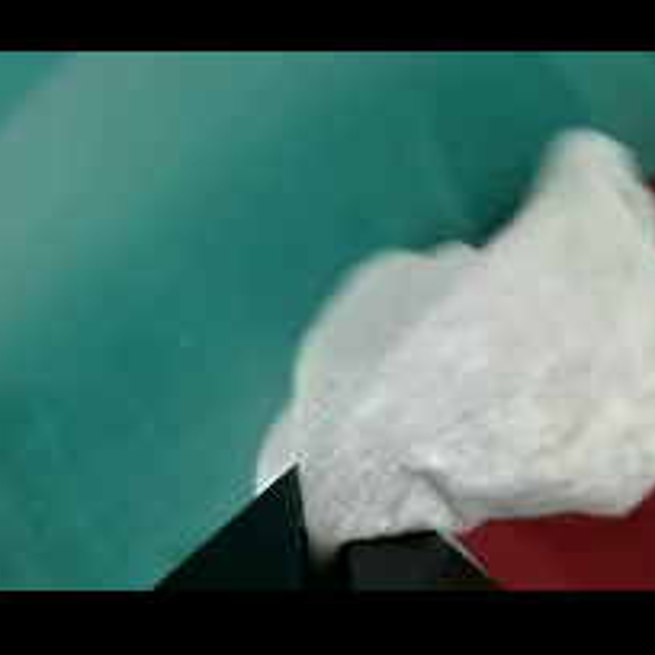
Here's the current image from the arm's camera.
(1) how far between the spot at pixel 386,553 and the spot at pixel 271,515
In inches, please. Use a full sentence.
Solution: The direct distance between the spot at pixel 386,553 and the spot at pixel 271,515 works out to 1.0 in.
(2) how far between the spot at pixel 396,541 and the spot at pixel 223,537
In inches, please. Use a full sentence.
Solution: The direct distance between the spot at pixel 396,541 and the spot at pixel 223,537 works out to 1.2 in.
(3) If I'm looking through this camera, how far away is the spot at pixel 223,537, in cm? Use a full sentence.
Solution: The camera is separated from the spot at pixel 223,537 by 12.3 cm.
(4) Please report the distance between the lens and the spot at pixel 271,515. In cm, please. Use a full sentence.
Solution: The z-distance from the camera to the spot at pixel 271,515 is 13.3 cm.
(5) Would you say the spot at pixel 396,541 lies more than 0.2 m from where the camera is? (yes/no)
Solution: No.
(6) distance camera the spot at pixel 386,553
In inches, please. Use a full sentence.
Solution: Measured from the camera, the spot at pixel 386,553 is 4.6 in away.
